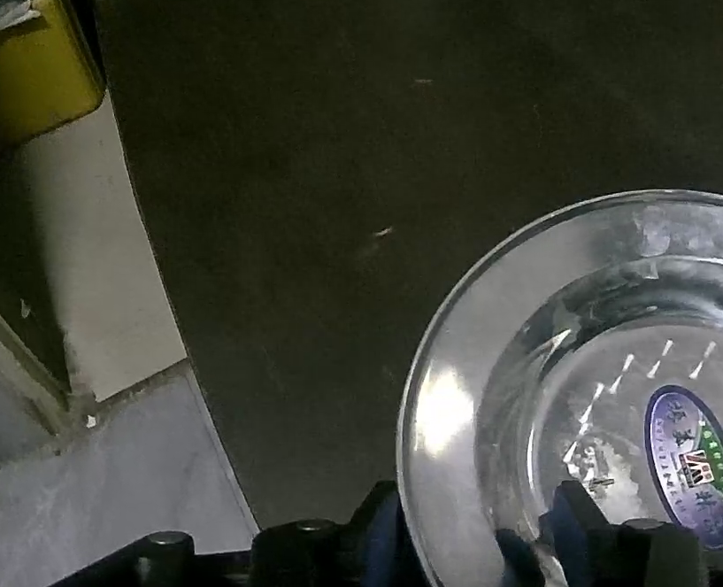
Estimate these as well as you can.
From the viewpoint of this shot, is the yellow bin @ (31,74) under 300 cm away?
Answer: yes
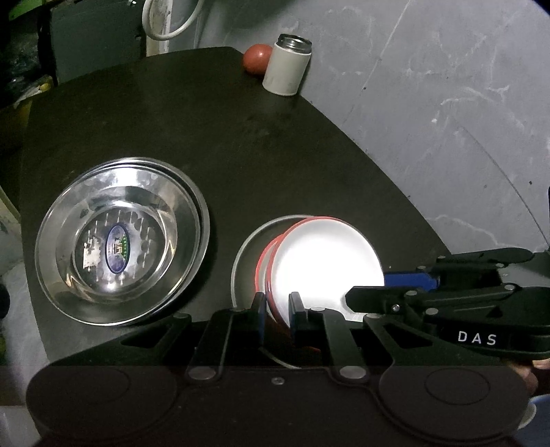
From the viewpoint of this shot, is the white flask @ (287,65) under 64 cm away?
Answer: yes
